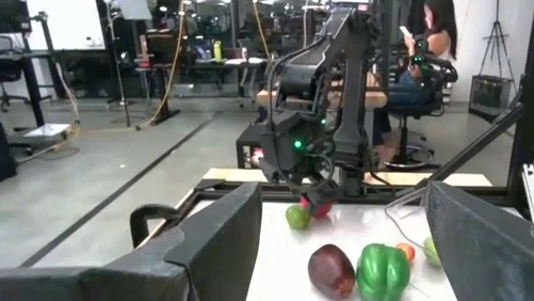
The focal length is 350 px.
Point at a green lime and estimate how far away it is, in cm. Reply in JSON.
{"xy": [298, 217], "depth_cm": 68.6}
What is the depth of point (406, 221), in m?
0.727
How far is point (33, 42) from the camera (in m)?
3.441
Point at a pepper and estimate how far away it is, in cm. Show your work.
Location: (384, 272)
Edges: (357, 270), (409, 278)
Size in pixels = sqrt((409 - 357)**2 + (278 - 270)**2) = 53 px
Actual size ~ 7.5 cm
Distance from the camera = focal length * actual size / size in pixels = 350 * 7.5 / 53 = 49.5 cm
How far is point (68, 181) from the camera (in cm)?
269.8
